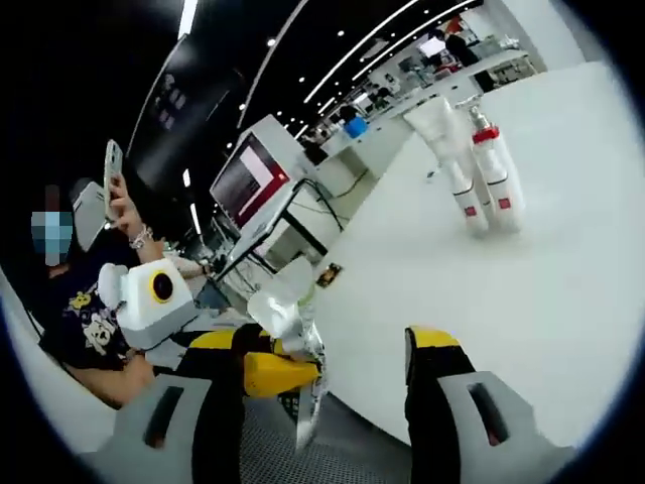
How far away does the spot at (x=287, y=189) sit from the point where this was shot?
The range from the camera to the spot at (x=287, y=189) is 64 cm.
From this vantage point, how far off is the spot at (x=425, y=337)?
The spot at (x=425, y=337) lies at roughly 9 cm from the camera.
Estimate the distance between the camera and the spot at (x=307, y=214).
In this image, the depth of the spot at (x=307, y=214) is roughly 216 cm.
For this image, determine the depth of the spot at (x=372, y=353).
The spot at (x=372, y=353) is at a depth of 24 cm.
